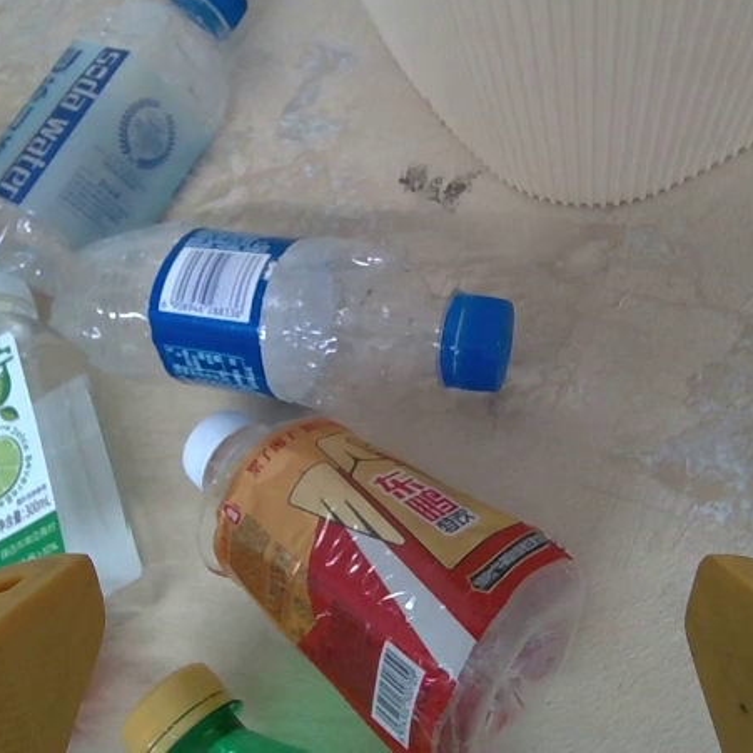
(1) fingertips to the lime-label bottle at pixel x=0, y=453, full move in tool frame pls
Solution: It's 13.9 centimeters left, 6.4 centimeters down and 11.9 centimeters forward in the gripper's frame.
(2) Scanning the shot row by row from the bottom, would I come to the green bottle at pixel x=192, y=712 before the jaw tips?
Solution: Yes.
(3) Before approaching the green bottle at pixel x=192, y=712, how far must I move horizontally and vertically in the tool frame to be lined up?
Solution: To line the gripper up with the green bottle at pixel x=192, y=712 in its own frame, it should move 5.6 centimeters left and 10.1 centimeters down.
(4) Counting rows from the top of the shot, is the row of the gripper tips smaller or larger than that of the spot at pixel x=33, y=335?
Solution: The row number is larger for the gripper tips.
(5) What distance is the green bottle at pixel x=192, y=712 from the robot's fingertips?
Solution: I'd put it at 12.5 centimeters.
